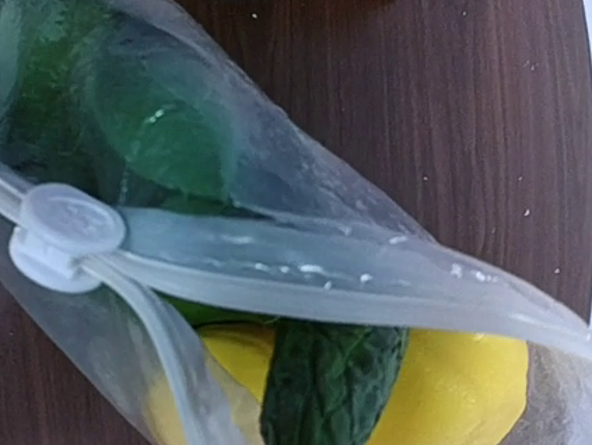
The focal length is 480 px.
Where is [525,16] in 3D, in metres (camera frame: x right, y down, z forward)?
(0.223, -0.200, 0.395)

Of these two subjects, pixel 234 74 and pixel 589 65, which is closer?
pixel 234 74

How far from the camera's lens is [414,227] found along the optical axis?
12.80 inches

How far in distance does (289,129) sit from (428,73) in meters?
0.129

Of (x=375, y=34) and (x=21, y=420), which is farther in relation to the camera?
(x=375, y=34)

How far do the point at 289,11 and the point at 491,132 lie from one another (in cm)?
19.8

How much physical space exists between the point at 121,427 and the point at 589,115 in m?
0.541

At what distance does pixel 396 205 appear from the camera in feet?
1.052

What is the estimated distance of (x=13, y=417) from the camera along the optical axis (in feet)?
0.681

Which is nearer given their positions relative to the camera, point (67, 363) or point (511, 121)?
point (67, 363)

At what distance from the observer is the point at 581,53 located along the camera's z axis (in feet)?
1.481

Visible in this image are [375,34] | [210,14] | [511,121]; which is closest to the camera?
[210,14]

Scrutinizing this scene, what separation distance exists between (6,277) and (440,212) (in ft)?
0.944

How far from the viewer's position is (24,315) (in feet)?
0.694

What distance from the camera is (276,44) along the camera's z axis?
0.890 ft

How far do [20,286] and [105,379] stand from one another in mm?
68

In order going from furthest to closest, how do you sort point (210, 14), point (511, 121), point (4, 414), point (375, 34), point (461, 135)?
point (511, 121) > point (461, 135) > point (375, 34) > point (210, 14) > point (4, 414)

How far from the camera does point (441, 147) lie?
0.339 m

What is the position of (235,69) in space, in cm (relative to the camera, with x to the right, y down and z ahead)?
(-3.3, -8.8, 26.0)

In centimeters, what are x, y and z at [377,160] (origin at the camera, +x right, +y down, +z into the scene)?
(5.4, -4.1, 31.1)

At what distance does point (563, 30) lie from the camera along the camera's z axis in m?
0.432

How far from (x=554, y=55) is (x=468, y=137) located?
18.2 cm

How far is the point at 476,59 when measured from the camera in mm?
358
